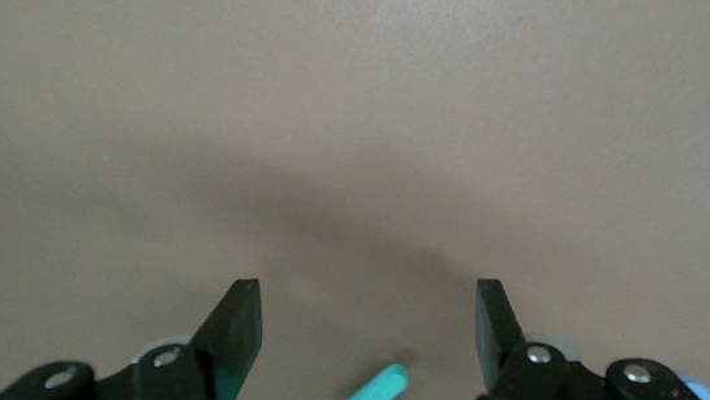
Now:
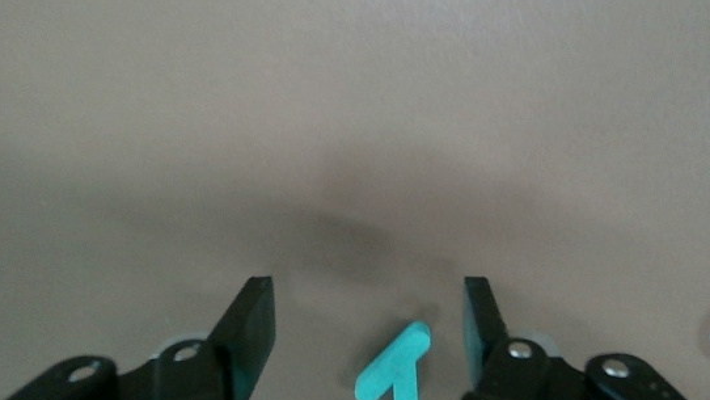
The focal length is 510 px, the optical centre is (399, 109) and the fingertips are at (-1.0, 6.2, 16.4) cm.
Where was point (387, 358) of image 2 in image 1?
[365, 394]
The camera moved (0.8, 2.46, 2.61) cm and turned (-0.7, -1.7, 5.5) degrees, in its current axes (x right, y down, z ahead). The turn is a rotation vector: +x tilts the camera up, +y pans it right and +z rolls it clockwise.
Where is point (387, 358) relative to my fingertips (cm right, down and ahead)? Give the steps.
Match in image 1: (365, 394)
Lens distortion: small
Without the rotation = (365, 394) rotated by (0.7, 1.7, -5.5) degrees = (407, 387)
Disparity in y = 387 - 358 = 29 px
Pixels from centre = 387 - 109 = 278 px
Depth = (focal length · move down - pixels from centre · move ahead) / disparity = (510 · 2.46 - 278 · 2.61) / 29 = (1254.6 - 725.58) / 29 = 529.02 / 29 = 18.2 cm
Right of the camera = (x - centre x) · depth / focal length = (387 - 399) · 18.2 / 510 = -0.4 cm
Down from the camera = (y - centre y) · depth / focal length = (358 - 109) · 18.2 / 510 = 8.9 cm
Offset = (right, down, depth) - fingertips = (-0.4, 8.9, 18.2) - (-1.0, 6.2, 16.4) = (0.6, 2.7, 1.8) cm
Is that point where the fingertips would close? no
